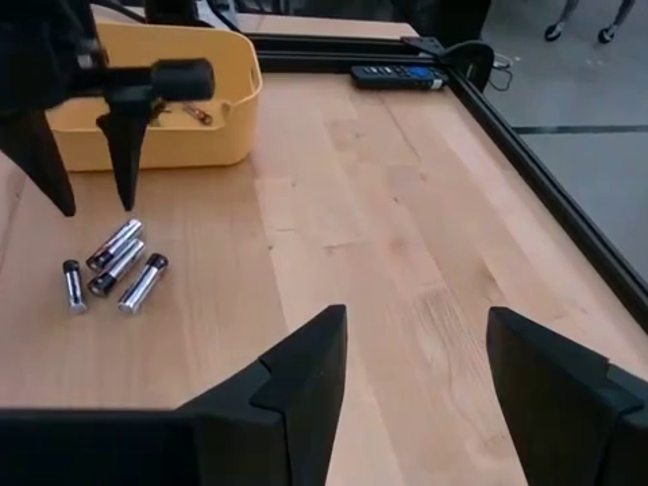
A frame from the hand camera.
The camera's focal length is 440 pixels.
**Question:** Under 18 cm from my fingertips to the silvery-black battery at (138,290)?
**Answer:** No.

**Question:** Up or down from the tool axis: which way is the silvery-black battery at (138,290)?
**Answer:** Down.

